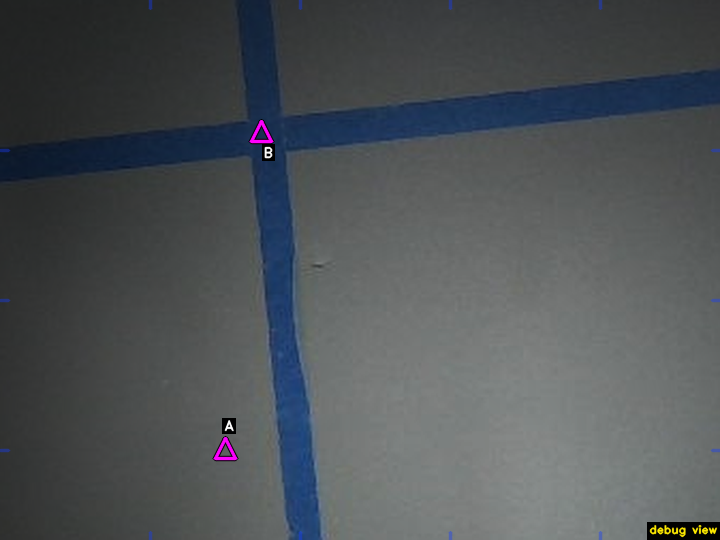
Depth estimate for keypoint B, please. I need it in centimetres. 29.3 centimeters
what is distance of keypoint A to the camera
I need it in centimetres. 29.9 centimeters
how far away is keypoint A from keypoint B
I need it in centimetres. 9.5 centimeters
